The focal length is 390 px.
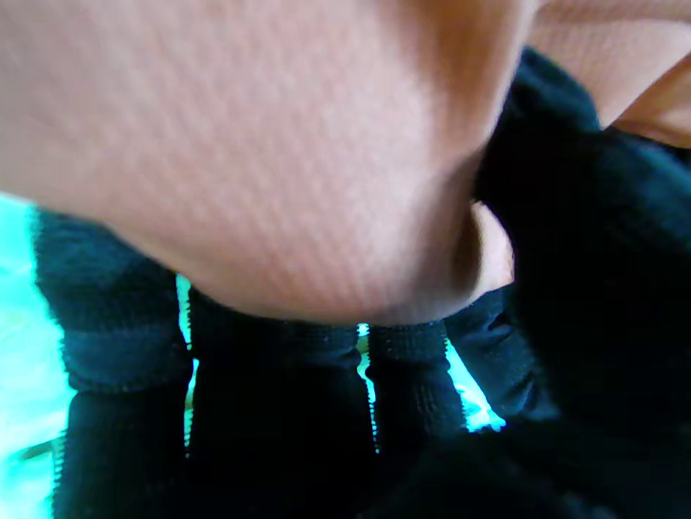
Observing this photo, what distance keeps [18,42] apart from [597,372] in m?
0.094

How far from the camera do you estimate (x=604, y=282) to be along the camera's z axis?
0.063m

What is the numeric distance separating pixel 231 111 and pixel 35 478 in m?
0.200

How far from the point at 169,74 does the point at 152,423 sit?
7.4cm

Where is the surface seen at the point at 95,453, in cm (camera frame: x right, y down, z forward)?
(-5.3, 4.2, 7.9)

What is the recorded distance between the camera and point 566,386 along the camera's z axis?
0.068 metres

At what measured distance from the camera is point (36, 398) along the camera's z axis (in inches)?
4.64

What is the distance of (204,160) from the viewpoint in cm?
6.2

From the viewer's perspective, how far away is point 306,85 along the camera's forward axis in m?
0.060

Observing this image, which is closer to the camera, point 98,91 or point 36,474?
point 98,91

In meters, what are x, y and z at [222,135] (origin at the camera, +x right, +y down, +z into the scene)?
(-0.020, -0.020, 0.061)

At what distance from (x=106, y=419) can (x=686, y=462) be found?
0.331ft

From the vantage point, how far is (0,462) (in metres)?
0.140

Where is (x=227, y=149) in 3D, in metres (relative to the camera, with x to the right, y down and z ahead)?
(-0.019, -0.018, 0.062)

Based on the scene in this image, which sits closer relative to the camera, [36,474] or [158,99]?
[158,99]

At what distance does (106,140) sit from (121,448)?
6.4 cm

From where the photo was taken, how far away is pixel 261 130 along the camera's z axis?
0.062 meters

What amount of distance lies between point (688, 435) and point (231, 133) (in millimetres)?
75

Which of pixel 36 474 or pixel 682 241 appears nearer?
pixel 682 241

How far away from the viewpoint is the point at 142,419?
8.5cm

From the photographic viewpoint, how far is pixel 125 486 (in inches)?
3.01
